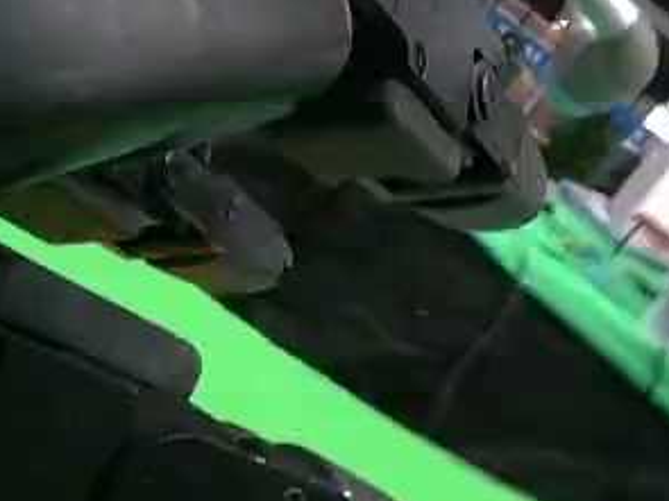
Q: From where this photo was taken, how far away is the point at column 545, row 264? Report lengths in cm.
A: Approximately 91.6 centimetres.
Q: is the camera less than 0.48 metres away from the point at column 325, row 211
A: no
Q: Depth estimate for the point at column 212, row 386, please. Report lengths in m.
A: That's 0.450 metres.
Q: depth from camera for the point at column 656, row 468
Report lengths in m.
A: 0.940 metres.
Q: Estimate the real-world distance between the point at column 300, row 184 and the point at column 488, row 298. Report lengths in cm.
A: Somewhere around 22.2 centimetres.
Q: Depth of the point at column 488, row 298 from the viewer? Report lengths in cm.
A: I'd say 91.0 centimetres.
